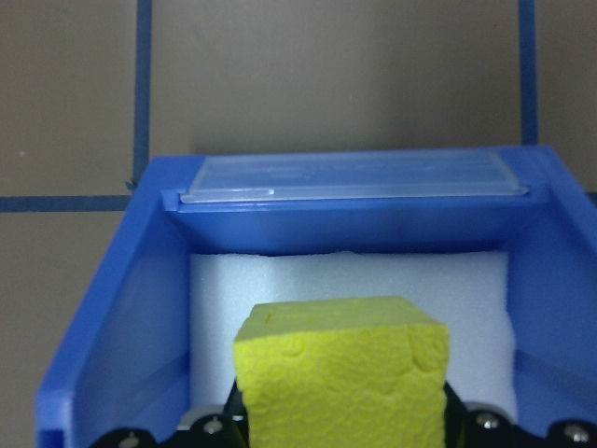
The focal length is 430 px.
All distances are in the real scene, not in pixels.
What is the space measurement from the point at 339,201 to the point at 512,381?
13.0cm

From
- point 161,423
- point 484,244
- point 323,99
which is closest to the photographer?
point 161,423

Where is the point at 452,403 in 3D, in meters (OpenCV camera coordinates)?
(0.043, 0.052, 0.124)

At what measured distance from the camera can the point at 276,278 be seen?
0.738 ft

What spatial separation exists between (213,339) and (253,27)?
7.40 inches

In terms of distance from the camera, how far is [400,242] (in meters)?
0.220

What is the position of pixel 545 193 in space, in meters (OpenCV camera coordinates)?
(0.106, -0.013, 0.188)

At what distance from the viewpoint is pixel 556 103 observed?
0.845 ft

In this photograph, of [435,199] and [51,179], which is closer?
[435,199]

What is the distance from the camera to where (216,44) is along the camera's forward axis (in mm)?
269

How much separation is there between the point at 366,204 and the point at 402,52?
124 mm

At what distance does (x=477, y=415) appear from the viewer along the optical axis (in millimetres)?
112

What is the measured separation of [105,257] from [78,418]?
2.35 inches

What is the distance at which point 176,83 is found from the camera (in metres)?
0.269

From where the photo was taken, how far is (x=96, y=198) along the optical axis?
26.8cm

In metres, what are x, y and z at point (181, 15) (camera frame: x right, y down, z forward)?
(-0.076, -0.131, 0.271)

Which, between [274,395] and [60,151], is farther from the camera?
[60,151]

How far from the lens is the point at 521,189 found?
19.0cm

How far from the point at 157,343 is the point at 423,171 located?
5.57 inches

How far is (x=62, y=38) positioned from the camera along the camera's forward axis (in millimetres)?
274

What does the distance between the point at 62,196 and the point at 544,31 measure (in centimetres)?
31.2

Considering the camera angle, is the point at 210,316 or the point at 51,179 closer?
the point at 210,316

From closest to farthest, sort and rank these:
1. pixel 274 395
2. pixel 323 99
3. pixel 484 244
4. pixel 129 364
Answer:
pixel 274 395
pixel 129 364
pixel 484 244
pixel 323 99
